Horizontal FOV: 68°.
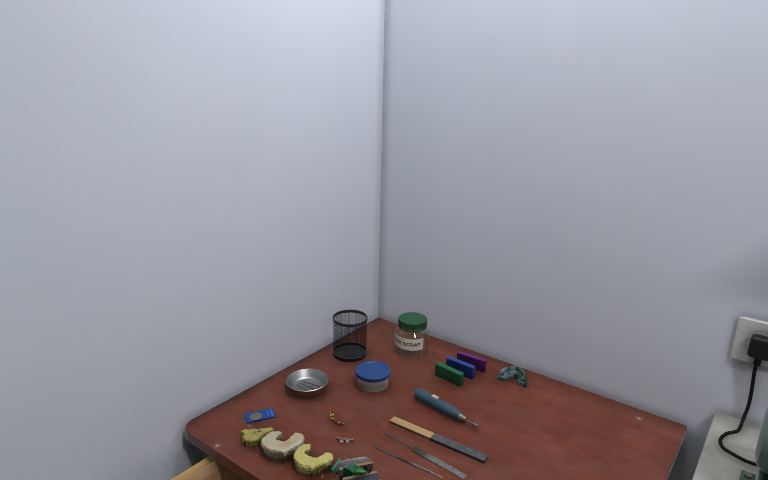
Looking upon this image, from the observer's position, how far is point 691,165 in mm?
1023

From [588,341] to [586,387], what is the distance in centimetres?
10.9

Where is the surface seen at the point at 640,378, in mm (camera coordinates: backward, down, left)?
(-1169, 284, -525)

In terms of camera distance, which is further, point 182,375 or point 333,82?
point 333,82

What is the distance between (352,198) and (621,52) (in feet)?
2.16

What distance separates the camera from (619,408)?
3.870ft

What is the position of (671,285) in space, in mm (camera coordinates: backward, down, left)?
(-1090, 87, -549)

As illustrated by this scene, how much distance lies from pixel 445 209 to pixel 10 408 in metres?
0.93

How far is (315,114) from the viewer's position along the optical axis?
122.2cm

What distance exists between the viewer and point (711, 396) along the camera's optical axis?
1093mm

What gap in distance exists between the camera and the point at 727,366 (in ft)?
3.49

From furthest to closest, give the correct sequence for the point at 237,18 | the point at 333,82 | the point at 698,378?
the point at 333,82, the point at 698,378, the point at 237,18

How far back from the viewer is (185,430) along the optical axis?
3.558 feet

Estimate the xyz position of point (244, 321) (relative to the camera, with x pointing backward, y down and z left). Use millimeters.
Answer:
(-1179, 168, 288)

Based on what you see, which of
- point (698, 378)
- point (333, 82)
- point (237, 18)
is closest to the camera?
point (237, 18)

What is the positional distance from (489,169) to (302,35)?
487 millimetres

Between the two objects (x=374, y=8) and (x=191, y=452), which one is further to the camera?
(x=374, y=8)

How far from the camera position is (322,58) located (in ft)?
3.95

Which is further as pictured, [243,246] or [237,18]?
[243,246]

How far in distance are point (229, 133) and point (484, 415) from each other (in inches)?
29.10

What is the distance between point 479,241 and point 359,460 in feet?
2.04

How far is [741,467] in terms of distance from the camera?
0.94 meters

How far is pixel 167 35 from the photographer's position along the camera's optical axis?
3.012ft
